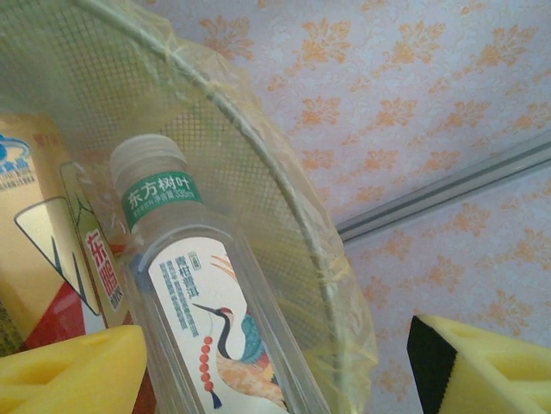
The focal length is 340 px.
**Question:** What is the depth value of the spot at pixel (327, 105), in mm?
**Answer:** 404 mm

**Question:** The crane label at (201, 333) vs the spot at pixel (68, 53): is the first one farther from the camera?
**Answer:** nope

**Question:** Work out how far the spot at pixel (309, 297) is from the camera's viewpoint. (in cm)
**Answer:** 17.9 cm

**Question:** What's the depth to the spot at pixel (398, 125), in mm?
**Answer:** 441 mm

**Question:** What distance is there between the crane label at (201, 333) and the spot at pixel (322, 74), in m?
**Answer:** 0.317 m

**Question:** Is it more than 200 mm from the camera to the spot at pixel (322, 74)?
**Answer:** yep

